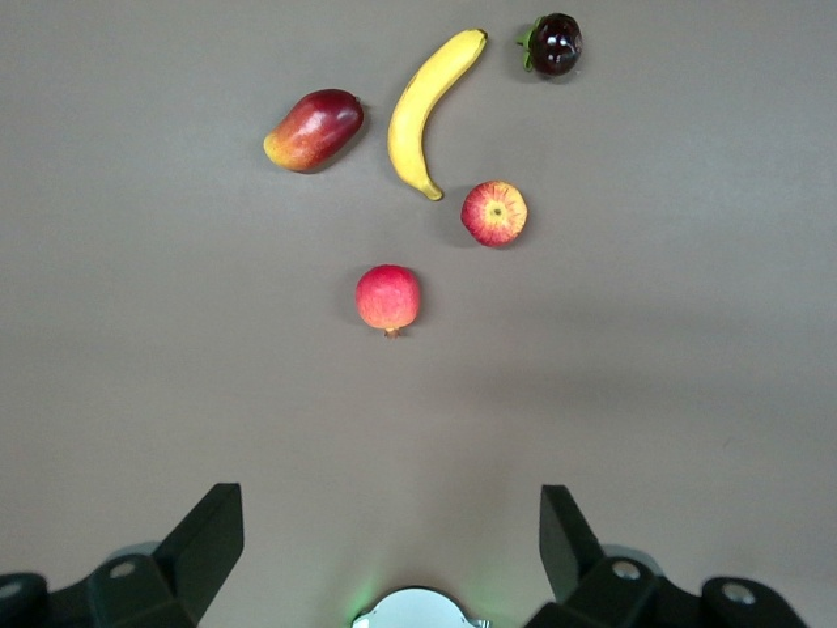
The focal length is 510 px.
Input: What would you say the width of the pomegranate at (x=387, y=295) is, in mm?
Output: My estimate is 78 millimeters.
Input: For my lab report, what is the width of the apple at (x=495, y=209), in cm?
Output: Just about 7.1 centimeters.
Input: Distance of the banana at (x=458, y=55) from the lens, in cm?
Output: The depth is 55.6 centimeters.
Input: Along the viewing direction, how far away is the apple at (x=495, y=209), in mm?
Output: Somewhere near 559 millimeters.
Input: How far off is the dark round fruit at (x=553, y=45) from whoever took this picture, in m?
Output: About 0.537 meters from the camera.
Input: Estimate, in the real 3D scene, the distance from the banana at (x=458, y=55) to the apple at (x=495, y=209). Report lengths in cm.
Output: Estimated: 17.5 centimeters.
